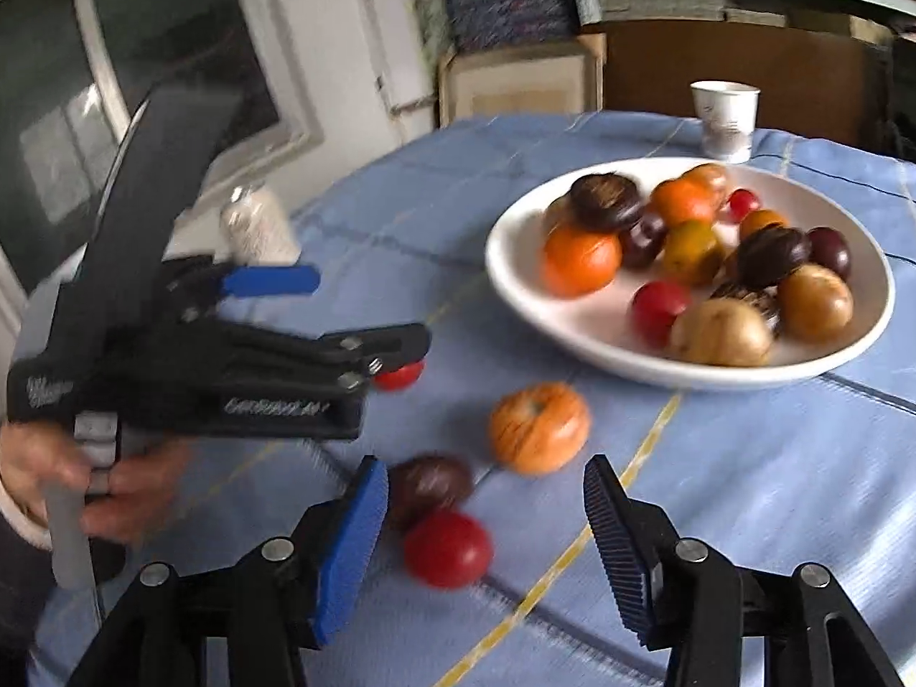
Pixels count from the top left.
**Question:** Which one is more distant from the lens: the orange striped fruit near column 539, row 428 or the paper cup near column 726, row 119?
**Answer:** The paper cup.

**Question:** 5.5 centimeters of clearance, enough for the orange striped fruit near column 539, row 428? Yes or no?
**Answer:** Yes.

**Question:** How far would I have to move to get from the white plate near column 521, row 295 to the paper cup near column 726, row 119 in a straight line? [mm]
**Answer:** 343 millimeters.

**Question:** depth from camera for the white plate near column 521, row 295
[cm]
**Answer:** 22.7 centimeters.

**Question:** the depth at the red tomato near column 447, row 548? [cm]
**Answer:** 14.2 centimeters.

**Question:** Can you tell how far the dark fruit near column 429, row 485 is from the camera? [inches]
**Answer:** 6.1 inches.

